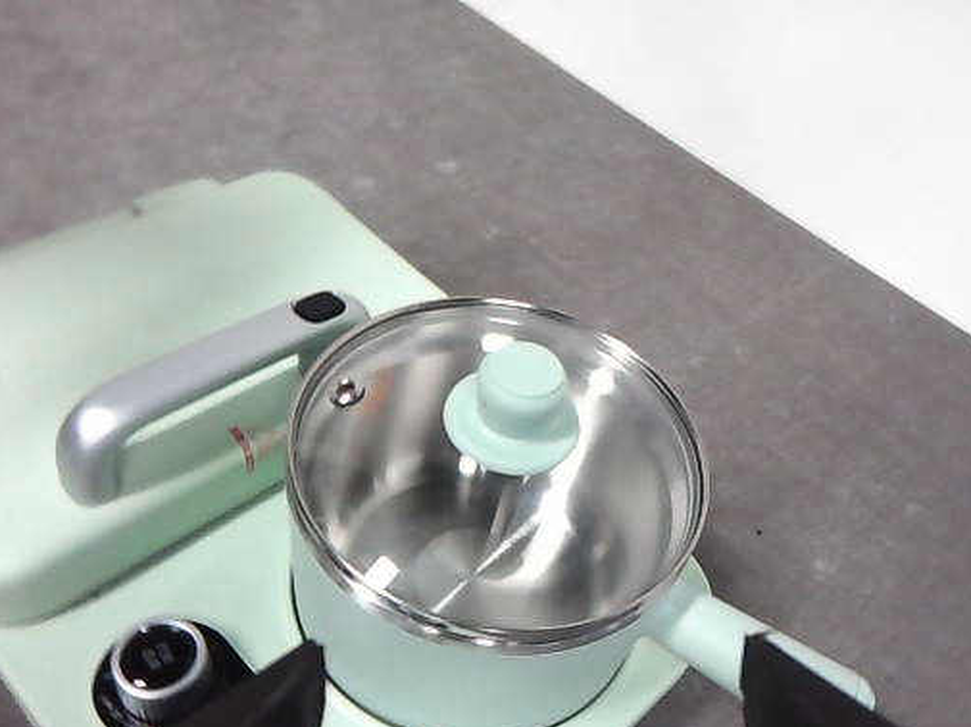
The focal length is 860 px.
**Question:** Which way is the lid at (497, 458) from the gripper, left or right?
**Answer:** Left, judging by the image.

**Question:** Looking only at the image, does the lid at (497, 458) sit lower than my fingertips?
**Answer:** No.

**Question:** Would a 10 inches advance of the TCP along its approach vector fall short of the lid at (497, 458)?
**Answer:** No.

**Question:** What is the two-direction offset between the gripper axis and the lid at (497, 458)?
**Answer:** You'd move 0.5 inches to the left and 1.4 inches down.

